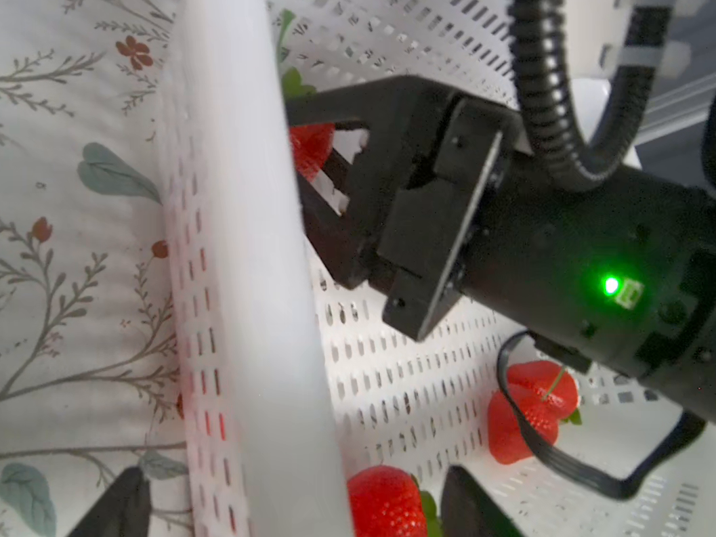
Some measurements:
How far up or down in the gripper frame must the TCP shift to be aligned with the strawberry at [389, 520]? Answer in centimetres. Round it. Answer: Around 7cm down, I think.
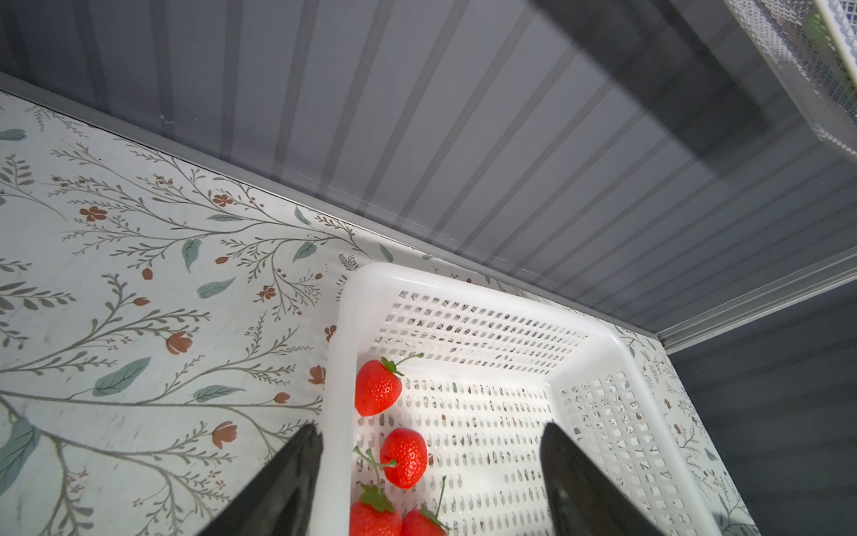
How far up or down in the gripper frame must the TCP shift to be aligned with the strawberry at [403, 449]? Answer in centimetres. Round it. Answer: Around 13cm down, I think.
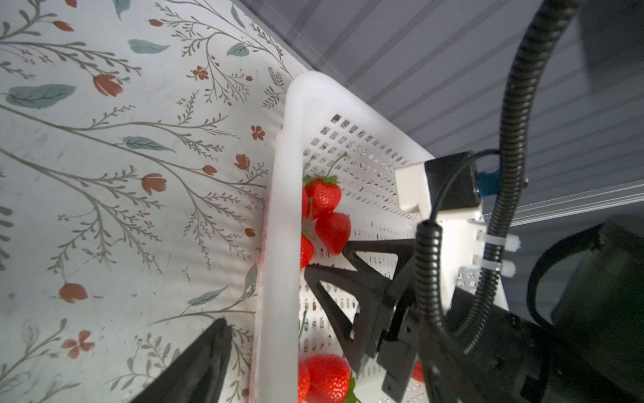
How far up or down in the gripper frame must the TCP shift to be aligned with the white basket at [332, 125]? Answer in centimetres. Round it. Answer: Around 5cm up, I think.
